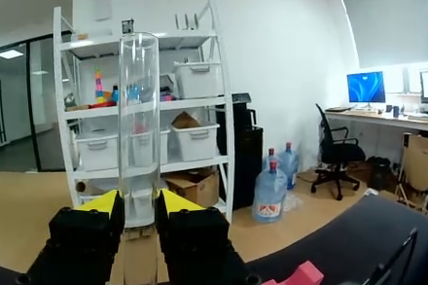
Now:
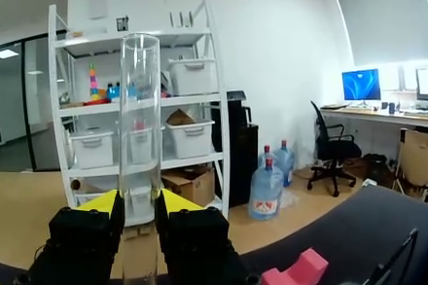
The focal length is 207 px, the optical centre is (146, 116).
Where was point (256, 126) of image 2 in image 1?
[261, 129]
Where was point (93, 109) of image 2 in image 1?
[99, 112]
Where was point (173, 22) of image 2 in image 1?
[178, 25]
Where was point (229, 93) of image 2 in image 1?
[234, 96]
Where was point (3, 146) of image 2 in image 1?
[8, 145]
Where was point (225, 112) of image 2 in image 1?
[230, 115]
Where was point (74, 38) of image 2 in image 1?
[79, 40]
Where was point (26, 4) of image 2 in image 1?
[31, 5]
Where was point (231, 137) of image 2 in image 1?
[235, 140]
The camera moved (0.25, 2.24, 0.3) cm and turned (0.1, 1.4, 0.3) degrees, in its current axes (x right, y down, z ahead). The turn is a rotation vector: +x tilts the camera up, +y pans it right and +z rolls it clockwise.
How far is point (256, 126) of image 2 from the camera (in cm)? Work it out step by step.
In image 1: (261, 129)
Lens distortion: too large to triangulate
Depth by eye ~ 151.6 cm
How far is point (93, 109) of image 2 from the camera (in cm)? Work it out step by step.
In image 1: (99, 112)
Lens distortion: small
Without the rotation = (99, 112) rotated by (-0.1, -1.4, -0.3) degrees = (94, 113)
Shift in y = 113 - 109 = 4 px, too small to triangulate
Depth by eye ~ 127.8 cm
